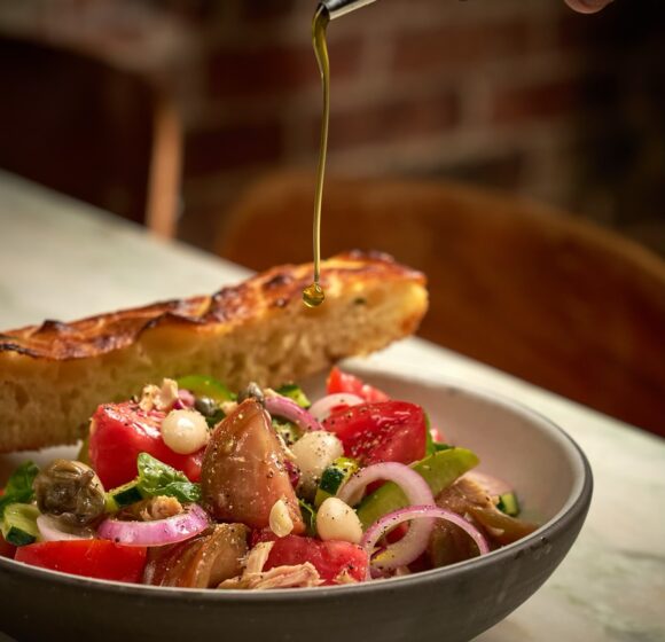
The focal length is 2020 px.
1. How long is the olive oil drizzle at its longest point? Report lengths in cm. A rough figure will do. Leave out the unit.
11
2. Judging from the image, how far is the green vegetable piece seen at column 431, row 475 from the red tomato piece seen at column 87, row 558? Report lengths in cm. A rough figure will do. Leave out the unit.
13
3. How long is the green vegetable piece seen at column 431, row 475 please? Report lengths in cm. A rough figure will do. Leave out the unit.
5
